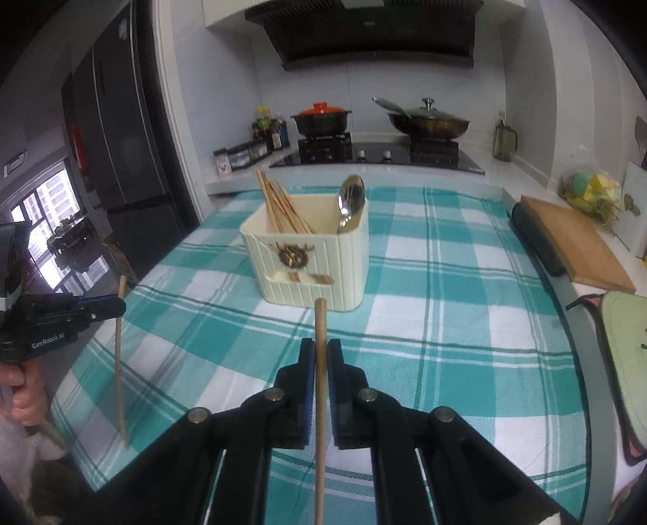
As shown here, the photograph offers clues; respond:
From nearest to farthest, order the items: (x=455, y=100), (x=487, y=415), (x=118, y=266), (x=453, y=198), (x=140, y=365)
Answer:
(x=487, y=415)
(x=140, y=365)
(x=453, y=198)
(x=455, y=100)
(x=118, y=266)

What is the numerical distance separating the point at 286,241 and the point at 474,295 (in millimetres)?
284

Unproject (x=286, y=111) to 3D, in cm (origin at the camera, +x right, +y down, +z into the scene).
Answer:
(-16.8, -86.4, 105.8)

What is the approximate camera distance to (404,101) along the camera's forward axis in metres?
0.88

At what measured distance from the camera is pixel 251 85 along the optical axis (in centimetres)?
92.7

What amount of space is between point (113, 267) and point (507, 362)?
9.199 feet

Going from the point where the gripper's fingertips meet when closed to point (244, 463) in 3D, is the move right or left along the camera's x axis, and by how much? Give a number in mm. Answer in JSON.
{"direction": "left", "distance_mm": 18}

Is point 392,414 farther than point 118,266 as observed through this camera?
No

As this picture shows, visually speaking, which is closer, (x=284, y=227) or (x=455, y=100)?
(x=284, y=227)

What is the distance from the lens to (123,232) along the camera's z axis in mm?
1139

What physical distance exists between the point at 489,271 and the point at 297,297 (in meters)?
0.32

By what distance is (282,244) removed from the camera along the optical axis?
290mm

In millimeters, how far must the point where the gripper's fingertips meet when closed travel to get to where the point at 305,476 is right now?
160

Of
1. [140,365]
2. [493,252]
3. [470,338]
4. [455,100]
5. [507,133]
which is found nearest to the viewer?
[470,338]

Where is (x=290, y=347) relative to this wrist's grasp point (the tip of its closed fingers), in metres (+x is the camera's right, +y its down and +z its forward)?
(-0.037, 0.051, 0.177)

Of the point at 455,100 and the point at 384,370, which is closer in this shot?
the point at 384,370

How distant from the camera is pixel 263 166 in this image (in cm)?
85.2

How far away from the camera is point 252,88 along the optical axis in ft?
3.10

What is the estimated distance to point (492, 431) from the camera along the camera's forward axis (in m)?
0.18

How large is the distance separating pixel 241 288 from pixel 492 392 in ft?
1.31

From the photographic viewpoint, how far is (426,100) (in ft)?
2.17

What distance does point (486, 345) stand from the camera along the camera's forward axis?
0.26 m

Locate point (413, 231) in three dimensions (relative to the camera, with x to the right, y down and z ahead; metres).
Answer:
(0.193, -0.099, 0.478)

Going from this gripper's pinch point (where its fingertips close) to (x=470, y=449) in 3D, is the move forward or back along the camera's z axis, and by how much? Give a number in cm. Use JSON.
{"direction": "back", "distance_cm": 8.5}

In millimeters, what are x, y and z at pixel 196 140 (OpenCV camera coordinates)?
(-451, -510, 728)

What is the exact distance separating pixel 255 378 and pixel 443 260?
35.1 cm

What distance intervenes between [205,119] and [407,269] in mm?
905
